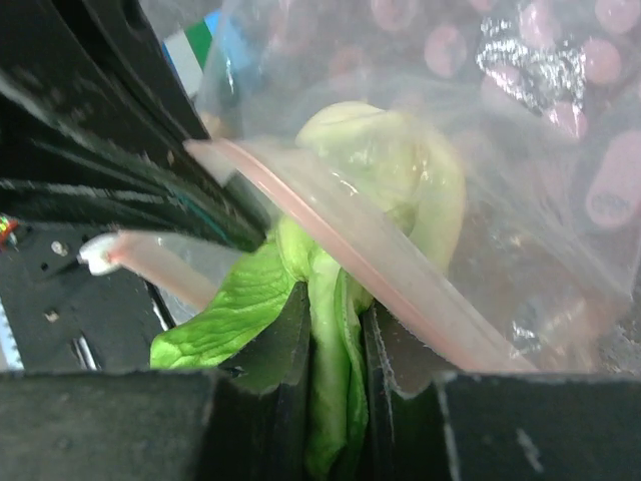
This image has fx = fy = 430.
1. Which is nearer in depth, the point at (520,97) or the point at (99,160)? Reply in plain English.
The point at (99,160) is nearer.
2. Estimate the distance from the camera to the zip-top bag near (563,130). Use mm. Reply in plain English.
It's about 303 millimetres away.
3. If I'm looking through this camera, how far away is the point at (27,355) (mm)? Reply in plain English.
It's roughly 348 millimetres from the lens.
4. depth from camera for the point at (507,119)
Use mm. Reply in plain English.
The depth is 316 millimetres.
5. In terms of distance from the camera, does the point at (605,74) exceed the point at (329,126)? (yes/no)
yes
